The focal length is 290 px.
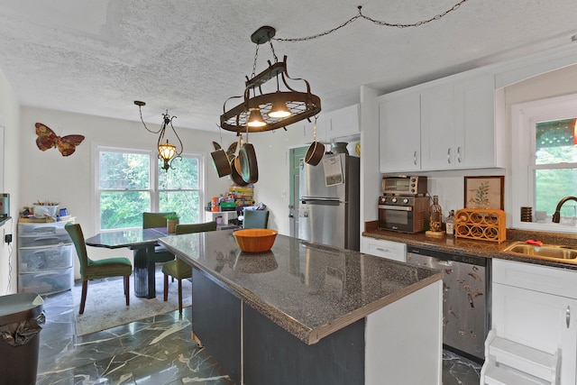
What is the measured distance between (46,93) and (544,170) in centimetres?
501

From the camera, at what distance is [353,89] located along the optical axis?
3.07 metres

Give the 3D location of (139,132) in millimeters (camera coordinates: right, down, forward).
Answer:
(-2376, -947, 4609)

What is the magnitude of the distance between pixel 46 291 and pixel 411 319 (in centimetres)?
422

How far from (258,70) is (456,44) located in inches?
61.1

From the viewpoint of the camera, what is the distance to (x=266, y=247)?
178 cm

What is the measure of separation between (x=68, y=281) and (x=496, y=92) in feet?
16.6

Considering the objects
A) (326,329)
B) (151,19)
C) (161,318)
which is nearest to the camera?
(326,329)

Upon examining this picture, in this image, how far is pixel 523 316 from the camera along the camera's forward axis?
1979 millimetres

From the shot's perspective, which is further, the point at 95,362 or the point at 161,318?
the point at 161,318

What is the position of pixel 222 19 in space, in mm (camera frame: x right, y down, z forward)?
(-403, -1052, 1759)

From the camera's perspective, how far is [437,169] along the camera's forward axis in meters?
2.68

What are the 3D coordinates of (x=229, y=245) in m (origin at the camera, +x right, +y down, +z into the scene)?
(-0.41, 0.37, 2.00)

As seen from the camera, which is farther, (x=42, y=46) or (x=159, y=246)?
(x=159, y=246)

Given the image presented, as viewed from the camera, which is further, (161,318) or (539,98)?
(161,318)

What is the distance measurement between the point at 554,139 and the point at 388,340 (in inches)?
98.3

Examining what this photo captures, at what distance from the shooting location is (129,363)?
2.19m

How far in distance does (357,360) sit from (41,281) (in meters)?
4.10

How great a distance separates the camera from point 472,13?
5.57 feet

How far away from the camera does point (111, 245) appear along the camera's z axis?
288cm

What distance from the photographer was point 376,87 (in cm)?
298

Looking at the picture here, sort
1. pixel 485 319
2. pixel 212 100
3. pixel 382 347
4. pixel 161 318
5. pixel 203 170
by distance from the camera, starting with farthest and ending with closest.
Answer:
1. pixel 203 170
2. pixel 212 100
3. pixel 161 318
4. pixel 485 319
5. pixel 382 347

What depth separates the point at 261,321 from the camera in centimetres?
154
